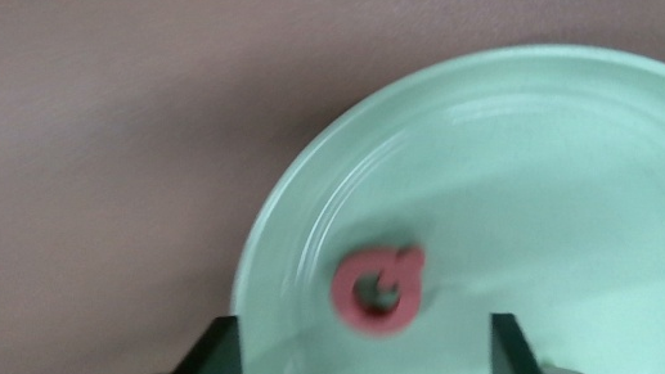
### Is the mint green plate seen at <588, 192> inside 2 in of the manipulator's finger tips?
No

